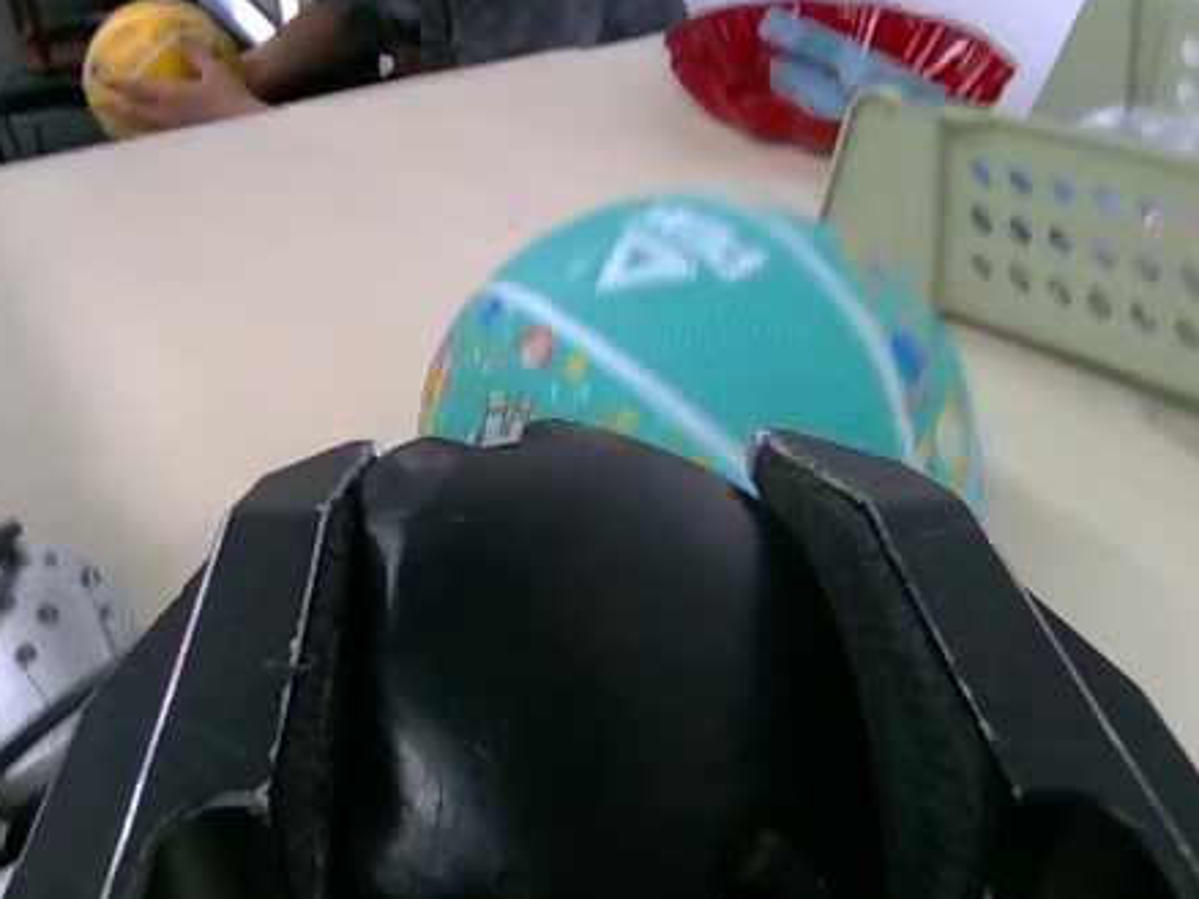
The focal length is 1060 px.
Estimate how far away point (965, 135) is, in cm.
49.6
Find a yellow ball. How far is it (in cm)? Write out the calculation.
Pixel: (132, 45)
Edges: (85, 93), (215, 23)
Span in pixels = sqrt((215 - 85)**2 + (93 - 23)**2) = 148 px
Actual span ~ 17.7 cm
Depth = focal length * actual span / span in pixels = 1060 * 17.7 / 148 = 126.8 cm
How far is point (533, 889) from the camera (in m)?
0.06
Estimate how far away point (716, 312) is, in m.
0.28
